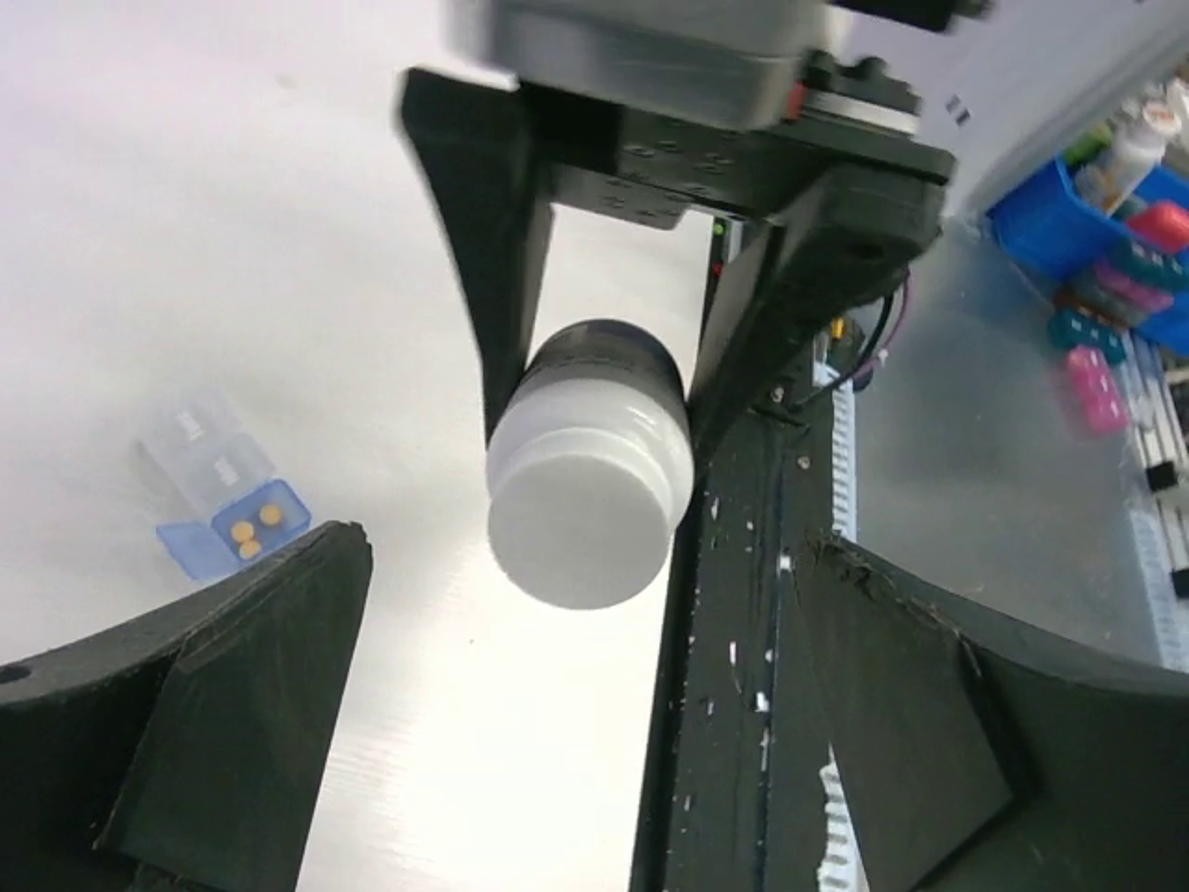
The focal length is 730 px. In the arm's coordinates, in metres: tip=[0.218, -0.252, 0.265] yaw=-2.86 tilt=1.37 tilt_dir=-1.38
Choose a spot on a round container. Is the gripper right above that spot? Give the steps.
Round container: at (587, 450)
Going straight down, the gripper lands at: (573, 544)
Gap right in the picture ≈ -0.002 m
Gap up in the picture ≈ 0.015 m
Picture right, in the arm's axes = (cos(yaw), sin(yaw)) = (cos(-2.86), sin(-2.86)) = (-0.961, -0.278)
Picture up, in the arm's axes = (-sin(yaw), cos(yaw)) = (0.278, -0.961)
Move = gap right × picture right + gap up × picture up = -0.002 × (-0.961, -0.278) + 0.015 × (0.278, -0.961) = (0.006, -0.014) m
Target = tip + move = (0.218, -0.252) + (0.006, -0.014) = (0.224, -0.266) m
Distance to move = √(0.006² + (-0.014)²) = 0.015 m
Lined up (within 0.02 m)? 0.015 < 0.02, so yes
